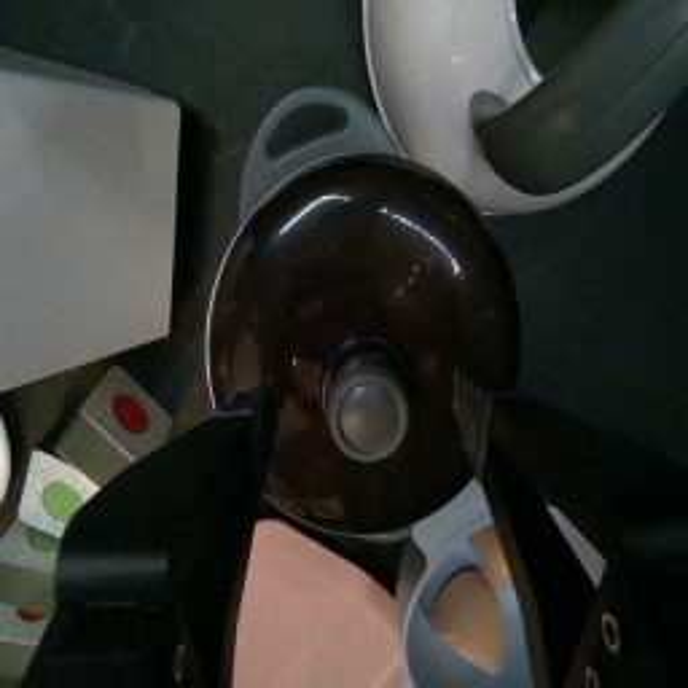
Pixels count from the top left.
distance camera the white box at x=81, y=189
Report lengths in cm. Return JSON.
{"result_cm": 13.6}

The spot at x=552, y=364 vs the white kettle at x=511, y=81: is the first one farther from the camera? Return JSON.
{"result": true}

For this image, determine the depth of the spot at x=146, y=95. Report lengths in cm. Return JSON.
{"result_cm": 15.2}

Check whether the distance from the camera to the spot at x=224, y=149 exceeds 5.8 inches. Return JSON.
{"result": true}

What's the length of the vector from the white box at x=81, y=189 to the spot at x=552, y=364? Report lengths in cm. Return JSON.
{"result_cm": 23.1}

